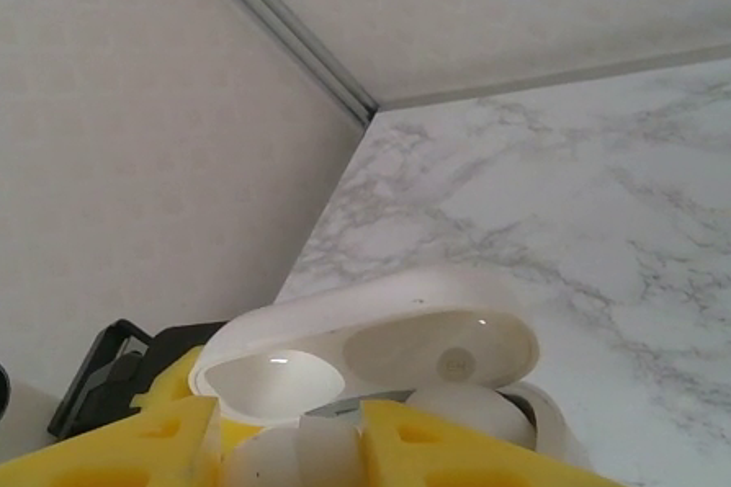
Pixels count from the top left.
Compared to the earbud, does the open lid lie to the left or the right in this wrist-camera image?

right

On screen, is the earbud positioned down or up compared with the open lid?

down

